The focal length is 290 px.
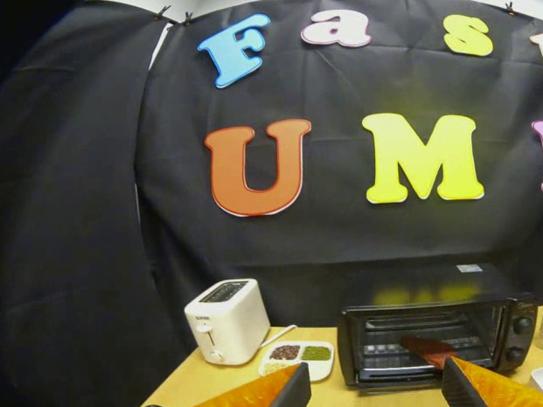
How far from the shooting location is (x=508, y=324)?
10.70 inches

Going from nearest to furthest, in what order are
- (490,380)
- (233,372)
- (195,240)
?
(490,380) < (233,372) < (195,240)

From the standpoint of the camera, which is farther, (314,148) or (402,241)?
(314,148)

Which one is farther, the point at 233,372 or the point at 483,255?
the point at 483,255

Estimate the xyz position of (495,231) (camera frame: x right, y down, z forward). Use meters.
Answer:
(0.603, 0.067, 0.580)

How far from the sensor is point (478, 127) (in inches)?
24.20

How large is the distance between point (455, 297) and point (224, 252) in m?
0.62

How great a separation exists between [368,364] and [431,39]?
3.394ft

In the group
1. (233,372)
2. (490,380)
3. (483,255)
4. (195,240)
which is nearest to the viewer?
(490,380)

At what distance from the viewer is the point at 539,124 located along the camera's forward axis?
529mm

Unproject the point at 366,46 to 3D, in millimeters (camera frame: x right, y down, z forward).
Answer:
(229, -574, 721)

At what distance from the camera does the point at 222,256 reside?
794 millimetres

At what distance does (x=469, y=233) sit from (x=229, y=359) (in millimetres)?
710

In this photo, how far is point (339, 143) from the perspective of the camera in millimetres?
738

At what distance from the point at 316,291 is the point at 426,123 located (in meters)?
0.62

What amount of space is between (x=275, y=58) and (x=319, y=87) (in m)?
0.20

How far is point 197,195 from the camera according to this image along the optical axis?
0.80 m

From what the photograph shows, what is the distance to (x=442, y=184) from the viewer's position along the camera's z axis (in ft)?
2.13

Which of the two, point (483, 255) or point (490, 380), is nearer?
point (490, 380)

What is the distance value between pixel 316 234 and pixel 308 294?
0.625ft

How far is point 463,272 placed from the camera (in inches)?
16.96

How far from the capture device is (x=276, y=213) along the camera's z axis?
0.77 metres

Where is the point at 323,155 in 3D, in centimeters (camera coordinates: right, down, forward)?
(13.6, -15.1, 74.8)
